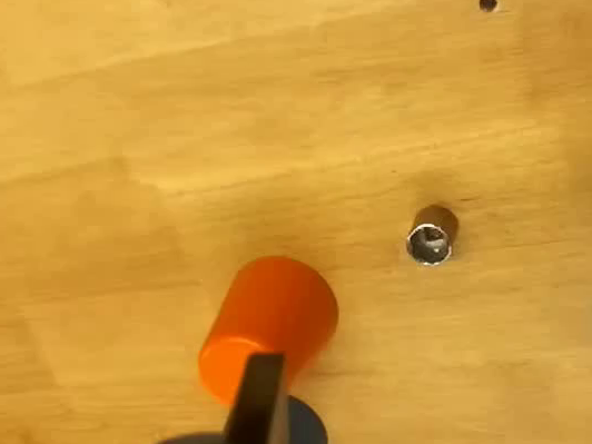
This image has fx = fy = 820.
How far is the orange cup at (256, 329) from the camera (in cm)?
50.5
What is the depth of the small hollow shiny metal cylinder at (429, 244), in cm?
48.9
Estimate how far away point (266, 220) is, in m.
0.529
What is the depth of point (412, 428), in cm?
58.1
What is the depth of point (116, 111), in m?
0.516
